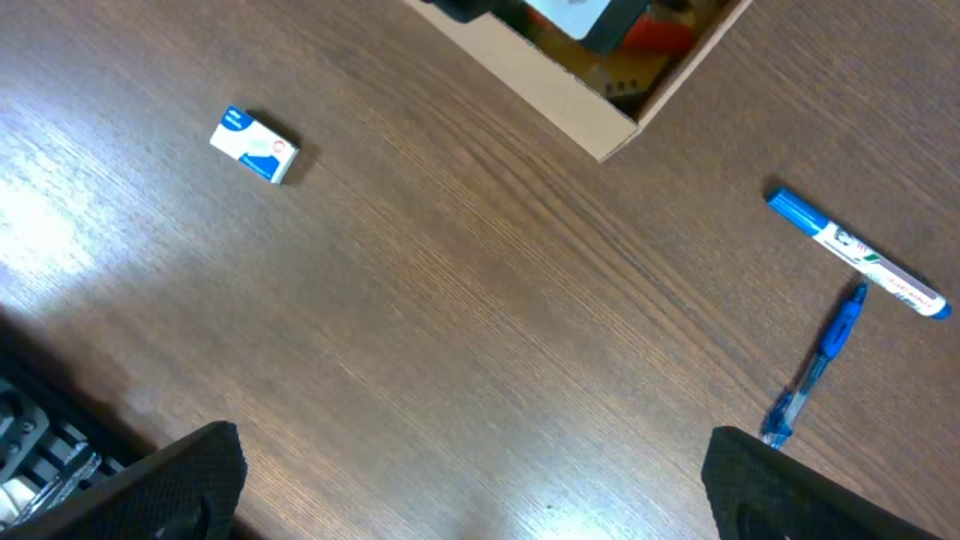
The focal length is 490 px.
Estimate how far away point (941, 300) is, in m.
0.315
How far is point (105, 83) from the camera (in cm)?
35.0
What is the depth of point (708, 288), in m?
0.338
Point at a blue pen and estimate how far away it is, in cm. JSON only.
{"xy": [818, 368], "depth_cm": 33.0}
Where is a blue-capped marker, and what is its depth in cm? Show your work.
Location: (855, 251)
Edge pixels: (771, 194), (947, 316)
Size in pixels = sqrt((947 - 771)^2 + (316 - 194)^2) = 214 px
Real size ≈ 14.0 cm
Distance from the camera = focal length * real size / size in pixels = 490 * 14.0 / 214 = 32.1 cm
